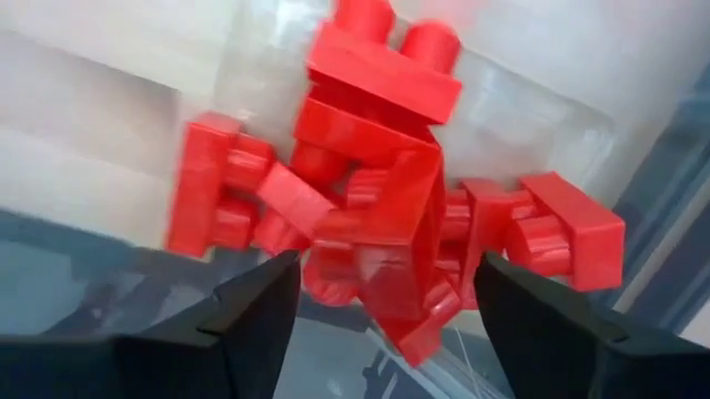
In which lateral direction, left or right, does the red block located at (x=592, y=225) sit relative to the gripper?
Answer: Right, that's it.
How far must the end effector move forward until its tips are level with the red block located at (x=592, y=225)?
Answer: Approx. 0.033 m.
